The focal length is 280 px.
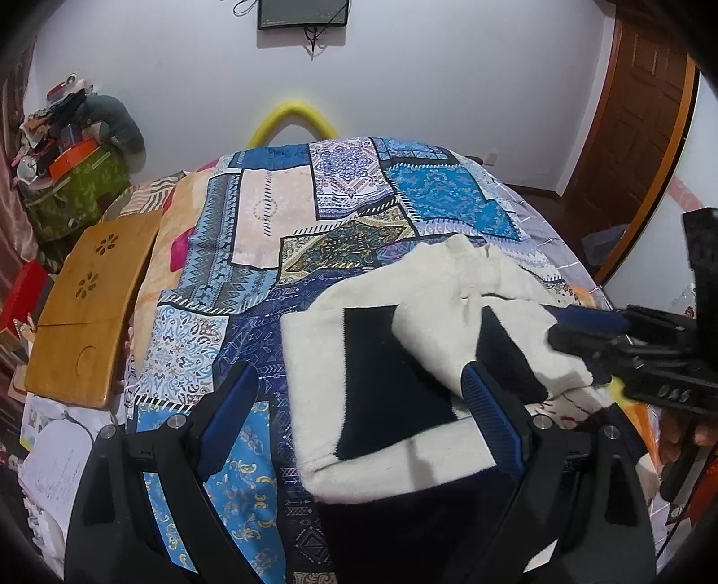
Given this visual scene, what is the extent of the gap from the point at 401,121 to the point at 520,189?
116.8cm

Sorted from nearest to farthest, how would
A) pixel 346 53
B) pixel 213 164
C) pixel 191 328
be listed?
1. pixel 191 328
2. pixel 213 164
3. pixel 346 53

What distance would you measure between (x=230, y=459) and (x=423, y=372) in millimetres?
207

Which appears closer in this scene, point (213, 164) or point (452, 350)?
point (452, 350)

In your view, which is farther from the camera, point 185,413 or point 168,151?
point 168,151

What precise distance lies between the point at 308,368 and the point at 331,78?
1.37 m

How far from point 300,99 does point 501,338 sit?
54.36 inches

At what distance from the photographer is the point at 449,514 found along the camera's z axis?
13.5 centimetres

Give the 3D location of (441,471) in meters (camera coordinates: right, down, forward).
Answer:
(0.061, 0.134, 0.167)

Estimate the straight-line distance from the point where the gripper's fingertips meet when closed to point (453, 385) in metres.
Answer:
0.11

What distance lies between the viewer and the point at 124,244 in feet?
1.56

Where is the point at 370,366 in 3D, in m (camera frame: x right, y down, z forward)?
(0.010, 0.072, 0.253)

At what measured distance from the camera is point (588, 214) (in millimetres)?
1529

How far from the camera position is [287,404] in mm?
239

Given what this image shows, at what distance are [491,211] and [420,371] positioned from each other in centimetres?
46.6

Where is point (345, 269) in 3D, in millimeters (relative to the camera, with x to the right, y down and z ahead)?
(-19, -27, 366)

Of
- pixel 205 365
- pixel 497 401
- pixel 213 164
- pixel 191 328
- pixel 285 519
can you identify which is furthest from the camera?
pixel 213 164

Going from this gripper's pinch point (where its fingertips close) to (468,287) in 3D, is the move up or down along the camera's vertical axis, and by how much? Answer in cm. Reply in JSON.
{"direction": "up", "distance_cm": 3.7}

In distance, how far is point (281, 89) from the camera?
1044mm

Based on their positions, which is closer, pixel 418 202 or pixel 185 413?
pixel 185 413

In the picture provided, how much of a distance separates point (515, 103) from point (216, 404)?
200.3 cm

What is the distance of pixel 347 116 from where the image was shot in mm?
1236

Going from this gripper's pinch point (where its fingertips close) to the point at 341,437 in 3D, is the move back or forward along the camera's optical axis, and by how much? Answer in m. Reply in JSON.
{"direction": "forward", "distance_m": 0.071}

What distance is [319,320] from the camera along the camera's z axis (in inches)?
10.94

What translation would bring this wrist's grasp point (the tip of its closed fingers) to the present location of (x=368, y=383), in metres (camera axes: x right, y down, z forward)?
(0.008, 0.050, 0.110)

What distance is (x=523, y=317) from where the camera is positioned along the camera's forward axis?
28.0 centimetres

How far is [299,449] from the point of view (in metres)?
0.19
